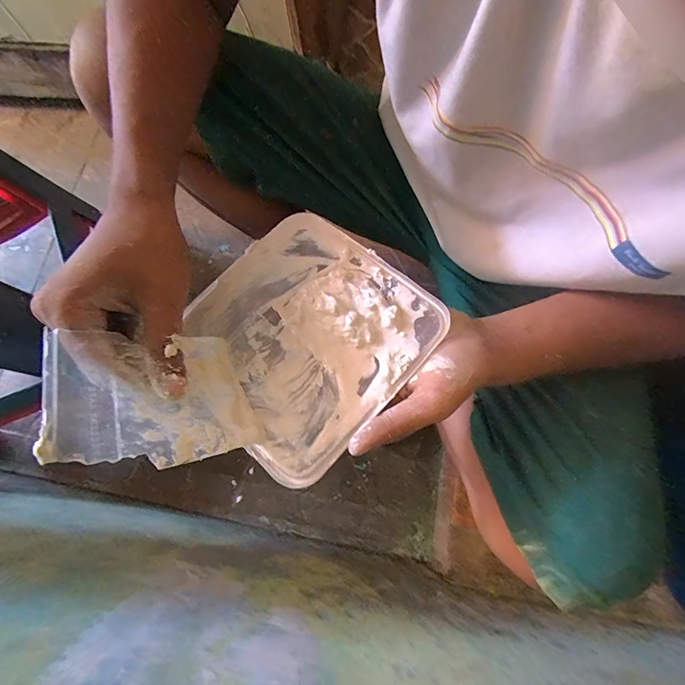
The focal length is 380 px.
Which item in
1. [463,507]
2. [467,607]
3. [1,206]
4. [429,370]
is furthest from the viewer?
[1,206]

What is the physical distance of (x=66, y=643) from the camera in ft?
0.846

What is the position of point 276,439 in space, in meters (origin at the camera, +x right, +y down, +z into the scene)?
(-0.043, 0.063, 0.250)

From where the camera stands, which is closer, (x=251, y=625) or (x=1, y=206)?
(x=251, y=625)

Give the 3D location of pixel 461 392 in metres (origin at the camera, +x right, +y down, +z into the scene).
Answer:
(0.076, 0.032, 0.245)

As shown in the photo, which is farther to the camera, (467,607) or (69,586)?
(467,607)

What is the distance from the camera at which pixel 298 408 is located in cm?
25.7

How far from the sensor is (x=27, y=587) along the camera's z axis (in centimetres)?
32.0

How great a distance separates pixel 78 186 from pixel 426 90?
862mm

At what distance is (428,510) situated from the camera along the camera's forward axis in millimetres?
644

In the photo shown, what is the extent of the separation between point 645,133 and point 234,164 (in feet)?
1.120

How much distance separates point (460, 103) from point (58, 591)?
1.586ft

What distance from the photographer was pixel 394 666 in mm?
291

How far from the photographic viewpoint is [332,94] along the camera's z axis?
0.394 meters

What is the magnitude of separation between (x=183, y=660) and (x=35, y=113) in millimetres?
1085

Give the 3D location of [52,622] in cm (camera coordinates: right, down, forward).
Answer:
(-20.9, 20.2, 27.8)

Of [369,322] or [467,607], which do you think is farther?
[467,607]

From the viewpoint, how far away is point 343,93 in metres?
0.396

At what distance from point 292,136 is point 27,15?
77.2cm

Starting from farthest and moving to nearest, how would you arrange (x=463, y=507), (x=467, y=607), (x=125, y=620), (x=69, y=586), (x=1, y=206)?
1. (x=1, y=206)
2. (x=463, y=507)
3. (x=467, y=607)
4. (x=69, y=586)
5. (x=125, y=620)

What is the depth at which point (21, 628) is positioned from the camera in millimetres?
265

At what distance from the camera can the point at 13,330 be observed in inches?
17.86

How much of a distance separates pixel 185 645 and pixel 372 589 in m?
0.241
